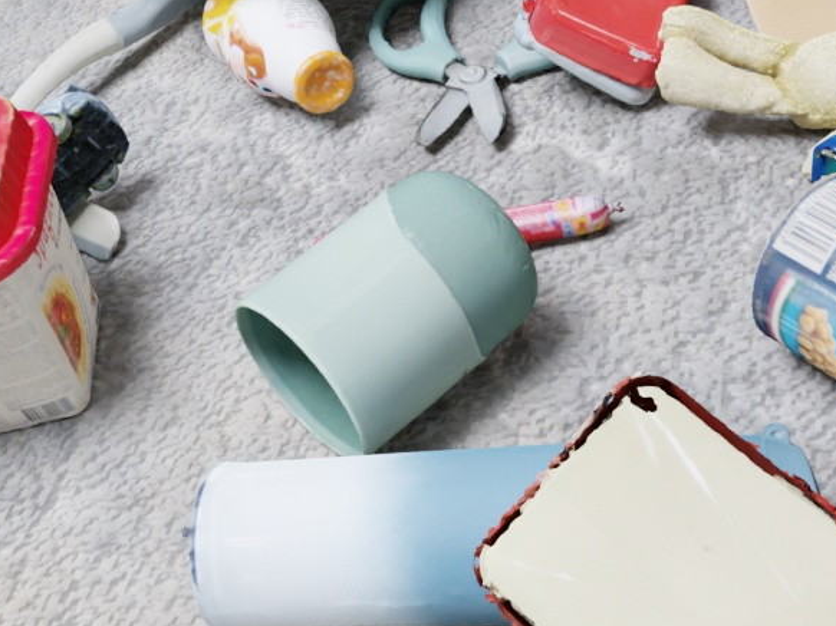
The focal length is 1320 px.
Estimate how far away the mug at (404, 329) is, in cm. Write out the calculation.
Endpoints: (280, 398), (508, 216)
Physical size ~ 12.4 cm
Size in the image = sqrt((508 - 280)**2 + (398 - 216)**2) = 292 px
Distance = focal length * physical size / size in the image = 1320 * 12.4 / 292 = 56.1 cm
